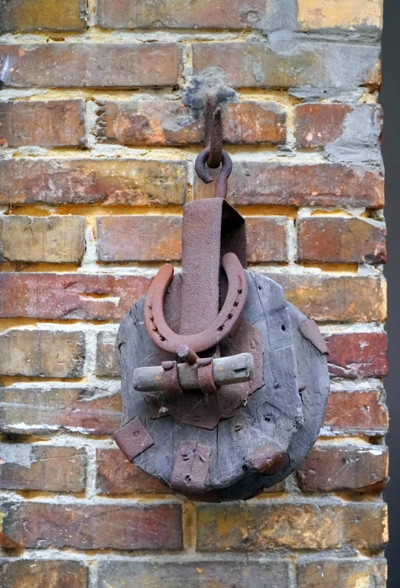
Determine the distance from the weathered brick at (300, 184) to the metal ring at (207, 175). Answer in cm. 15.1 cm
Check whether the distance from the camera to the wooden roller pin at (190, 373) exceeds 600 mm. Yes
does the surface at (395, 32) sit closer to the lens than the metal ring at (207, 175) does No
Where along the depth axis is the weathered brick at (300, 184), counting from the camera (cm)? 134.9 cm
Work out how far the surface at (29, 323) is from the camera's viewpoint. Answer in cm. 134.9 cm
